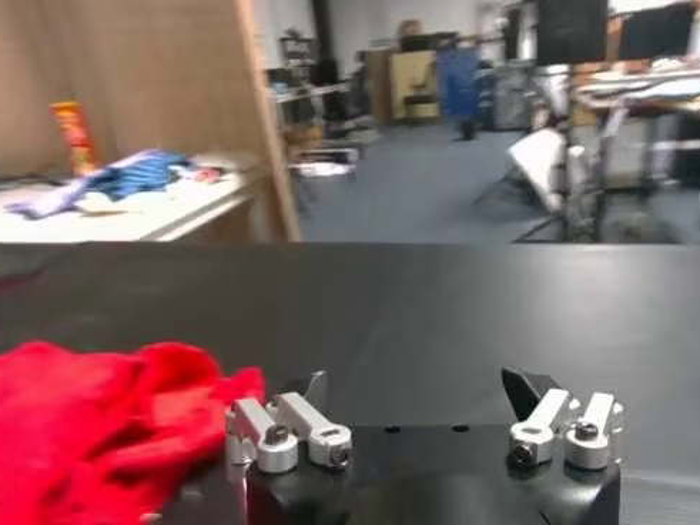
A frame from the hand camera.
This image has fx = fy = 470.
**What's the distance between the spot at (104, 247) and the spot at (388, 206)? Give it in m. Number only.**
2.899

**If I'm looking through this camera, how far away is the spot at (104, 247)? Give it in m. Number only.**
0.769

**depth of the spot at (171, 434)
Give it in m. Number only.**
0.301

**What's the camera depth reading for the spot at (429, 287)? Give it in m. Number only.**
0.494

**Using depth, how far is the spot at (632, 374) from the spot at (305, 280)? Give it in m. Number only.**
0.351

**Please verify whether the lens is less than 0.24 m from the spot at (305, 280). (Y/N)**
N

